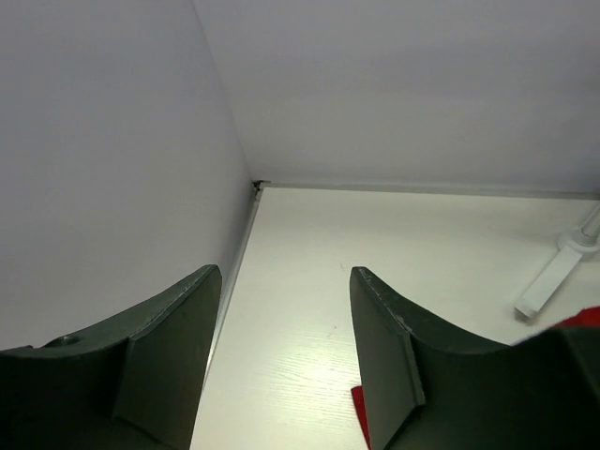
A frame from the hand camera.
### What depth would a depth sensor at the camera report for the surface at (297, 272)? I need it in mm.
Approx. 679 mm.

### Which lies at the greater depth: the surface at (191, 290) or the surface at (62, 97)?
The surface at (62, 97).

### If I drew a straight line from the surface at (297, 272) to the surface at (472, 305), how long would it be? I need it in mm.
Approx. 300 mm.

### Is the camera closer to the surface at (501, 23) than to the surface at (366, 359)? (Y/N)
N.

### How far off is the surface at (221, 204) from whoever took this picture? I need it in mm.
Approx. 701 mm.

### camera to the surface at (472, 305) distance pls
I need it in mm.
Approx. 595 mm.

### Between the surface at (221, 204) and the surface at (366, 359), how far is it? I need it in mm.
Approx. 618 mm.

